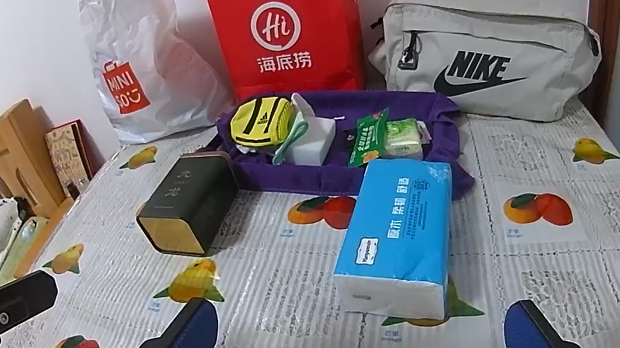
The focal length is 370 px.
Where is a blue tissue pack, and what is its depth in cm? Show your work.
Position in the image: (395, 253)
Edges: (346, 234), (447, 241)
Apparent size = √((447 − 346)² + (241 − 234)²) = 101 px
Physical size ≈ 8.5 cm
Depth = focal length × physical size / apparent size = 370 × 8.5 / 101 = 31.1 cm
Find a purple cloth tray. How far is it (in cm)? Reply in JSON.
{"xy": [256, 173], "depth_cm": 44.5}
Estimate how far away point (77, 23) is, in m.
0.60
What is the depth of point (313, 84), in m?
0.59
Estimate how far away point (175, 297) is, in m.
0.34
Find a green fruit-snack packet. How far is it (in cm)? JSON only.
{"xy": [371, 127], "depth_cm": 51.2}
